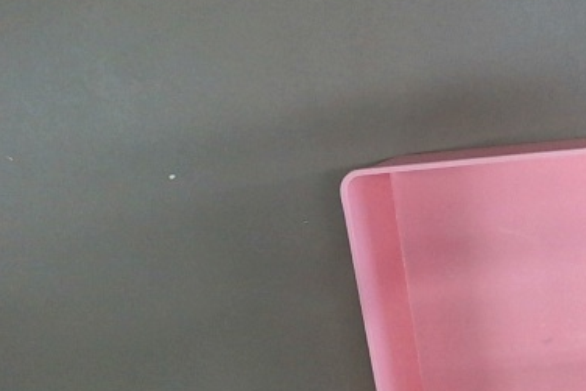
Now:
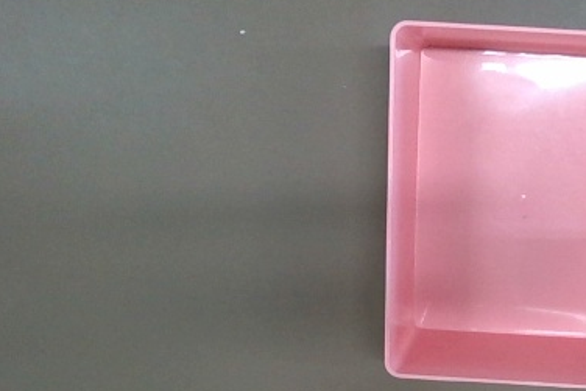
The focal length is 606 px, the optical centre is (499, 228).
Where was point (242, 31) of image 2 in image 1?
[172, 176]
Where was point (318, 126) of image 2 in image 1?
[285, 274]
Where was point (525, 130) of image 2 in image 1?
[534, 242]
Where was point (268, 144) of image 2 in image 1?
[232, 301]
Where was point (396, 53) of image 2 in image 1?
[351, 203]
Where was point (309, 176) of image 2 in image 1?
[286, 330]
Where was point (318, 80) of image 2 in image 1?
[274, 221]
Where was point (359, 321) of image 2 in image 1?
out of view
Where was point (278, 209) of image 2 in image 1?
[258, 370]
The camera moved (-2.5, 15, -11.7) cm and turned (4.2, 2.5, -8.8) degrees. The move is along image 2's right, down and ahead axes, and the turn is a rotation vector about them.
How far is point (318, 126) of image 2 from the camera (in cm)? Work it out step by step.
Match in image 1: (285, 274)
Lens distortion: small
Corrected for the turn = (285, 274) rotated by (-4.2, -2.5, 8.8) degrees = (245, 284)
Disparity in y = 284 − 126 = 158 px
Pixels from centre = 284 − 228 = 56 px
Depth = (focal length × move down − pixels from centre × move ahead) / disparity = (606 × 15 − 56 × (-11.7)) / 158 = (9090 − (-655.2)) / 158 = 9745.2 / 158 = 61.7 cm
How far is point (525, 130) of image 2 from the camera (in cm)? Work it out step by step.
Match in image 1: (534, 242)
Lens distortion: small
Corrected for the turn = (534, 242) rotated by (-4.2, -2.5, 8.8) degrees = (502, 290)
Disparity in y = 290 − 130 = 160 px
Pixels from centre = 290 − 228 = 62 px
Depth = (focal length × move down − pixels from centre × move ahead) / disparity = (606 × 15 − 62 × (-11.7)) / 160 = (9090 − (-725.4)) / 160 = 9815.4 / 160 = 61.3 cm
